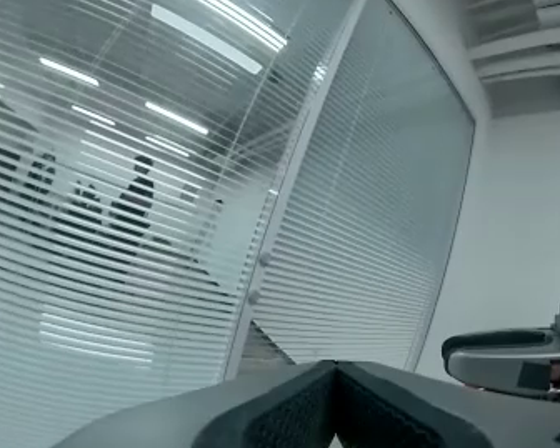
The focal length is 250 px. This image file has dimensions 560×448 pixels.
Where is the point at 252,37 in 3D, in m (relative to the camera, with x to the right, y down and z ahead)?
(-0.102, -0.552, 0.669)

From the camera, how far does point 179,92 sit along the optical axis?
600 mm

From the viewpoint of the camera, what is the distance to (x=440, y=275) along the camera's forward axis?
1.243 metres

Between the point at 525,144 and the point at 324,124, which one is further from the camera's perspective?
the point at 525,144

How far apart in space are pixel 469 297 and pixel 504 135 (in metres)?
1.299

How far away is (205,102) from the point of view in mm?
634

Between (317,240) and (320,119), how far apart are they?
40.6 cm

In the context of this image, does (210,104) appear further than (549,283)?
No

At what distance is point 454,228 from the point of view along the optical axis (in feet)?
4.223

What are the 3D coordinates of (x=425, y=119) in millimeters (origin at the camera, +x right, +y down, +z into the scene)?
(712, -549, 1085)

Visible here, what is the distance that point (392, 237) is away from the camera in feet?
3.281

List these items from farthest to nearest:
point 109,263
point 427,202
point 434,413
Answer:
point 427,202, point 109,263, point 434,413

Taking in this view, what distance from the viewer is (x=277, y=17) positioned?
695 millimetres

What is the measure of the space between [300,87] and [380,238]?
0.646 metres

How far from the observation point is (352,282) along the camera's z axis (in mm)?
905

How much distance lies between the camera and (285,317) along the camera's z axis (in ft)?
2.543

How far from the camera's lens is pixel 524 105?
52.26 inches

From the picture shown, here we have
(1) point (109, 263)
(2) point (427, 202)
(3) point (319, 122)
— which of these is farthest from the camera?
(2) point (427, 202)

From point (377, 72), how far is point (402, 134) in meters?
0.289

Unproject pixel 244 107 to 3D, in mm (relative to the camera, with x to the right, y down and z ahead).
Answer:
(-107, -323, 681)

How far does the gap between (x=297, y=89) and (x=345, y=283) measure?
694 mm

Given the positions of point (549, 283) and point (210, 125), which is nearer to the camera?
point (210, 125)

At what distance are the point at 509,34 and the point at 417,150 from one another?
151.9 cm
